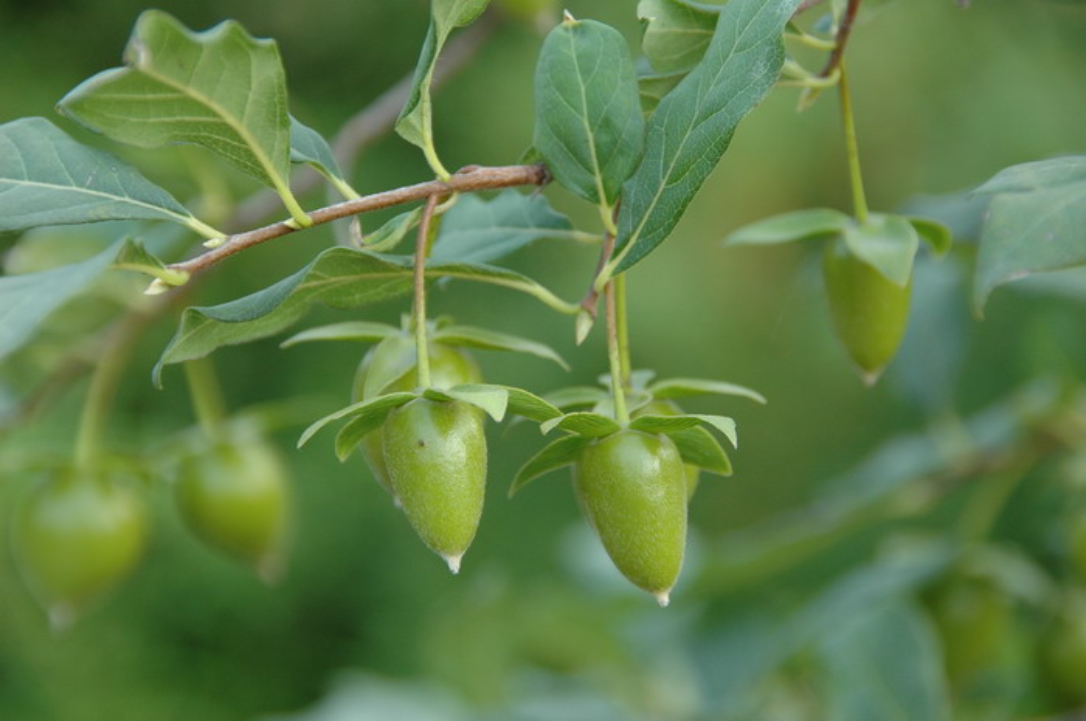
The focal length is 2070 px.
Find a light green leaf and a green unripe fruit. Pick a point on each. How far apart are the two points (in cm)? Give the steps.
Light green leaf: pixel (325, 289), depth ≈ 28.1 cm
Green unripe fruit: pixel (438, 472), depth ≈ 26.6 cm
Gap in the image plane ≈ 2.9 cm
Depth gap = 28.1 - 26.6 = 1.5 cm
Distance = √(gap in the image plane² + depth gap²) = √(2.9² + 1.5²) = 3.3 cm
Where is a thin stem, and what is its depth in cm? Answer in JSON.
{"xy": [374, 205], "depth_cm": 27.2}
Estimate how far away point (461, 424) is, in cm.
26.8
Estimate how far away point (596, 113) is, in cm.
28.6
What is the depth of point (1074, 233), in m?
0.271
